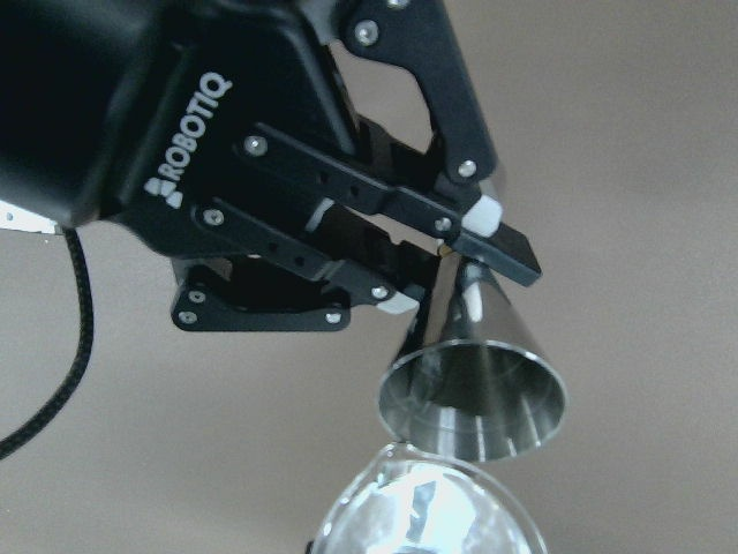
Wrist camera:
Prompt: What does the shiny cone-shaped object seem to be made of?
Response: Polished metal

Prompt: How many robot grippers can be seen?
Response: Just one

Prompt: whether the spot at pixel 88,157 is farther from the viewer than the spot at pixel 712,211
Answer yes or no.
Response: No.

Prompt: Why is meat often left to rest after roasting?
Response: Resting helps the meat keep its juices when it is cut.

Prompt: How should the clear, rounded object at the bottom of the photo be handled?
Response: Gently, without knocking it

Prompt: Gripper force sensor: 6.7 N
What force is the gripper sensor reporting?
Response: The gripper sensor is reporting a force of 6.7 N.

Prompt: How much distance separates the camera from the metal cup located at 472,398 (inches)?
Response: The metal cup located at 472,398 sits 6.2 in from the camera.

